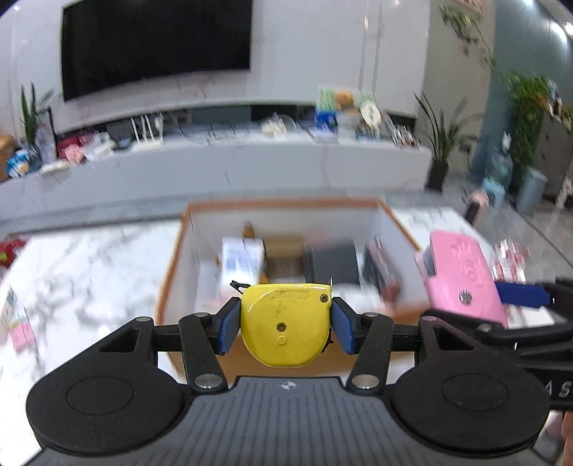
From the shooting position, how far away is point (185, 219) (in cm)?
32.3

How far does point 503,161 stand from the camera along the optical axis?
160.5cm

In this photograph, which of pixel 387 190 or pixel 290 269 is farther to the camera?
pixel 387 190

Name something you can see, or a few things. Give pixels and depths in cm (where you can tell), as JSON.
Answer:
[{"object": "orange box", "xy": [177, 256], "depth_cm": 27.6}, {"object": "dark grey box", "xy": [335, 260], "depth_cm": 34.2}, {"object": "white tube", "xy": [241, 258], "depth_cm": 31.8}, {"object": "yellow tape measure", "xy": [284, 322], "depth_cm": 12.5}, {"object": "pink-and-white pack", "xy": [18, 322]}]

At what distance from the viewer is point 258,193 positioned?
1.454 metres

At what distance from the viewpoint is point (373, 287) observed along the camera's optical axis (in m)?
0.359

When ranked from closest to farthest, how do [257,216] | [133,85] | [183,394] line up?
[183,394] → [257,216] → [133,85]

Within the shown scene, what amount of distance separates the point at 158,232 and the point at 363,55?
1.522 metres

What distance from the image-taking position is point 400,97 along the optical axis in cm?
145.6

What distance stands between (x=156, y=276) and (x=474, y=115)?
2.297 m

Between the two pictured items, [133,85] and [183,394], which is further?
[133,85]

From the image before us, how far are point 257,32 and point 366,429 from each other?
5.268 ft

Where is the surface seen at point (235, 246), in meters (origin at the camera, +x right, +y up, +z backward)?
(-0.068, -0.008, -0.350)

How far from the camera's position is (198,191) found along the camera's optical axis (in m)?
1.400

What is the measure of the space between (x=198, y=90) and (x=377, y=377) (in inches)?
62.59

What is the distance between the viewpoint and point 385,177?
60.74 inches

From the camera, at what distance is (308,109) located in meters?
1.510

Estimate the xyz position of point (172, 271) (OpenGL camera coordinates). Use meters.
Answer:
(-0.117, -0.031, -0.256)
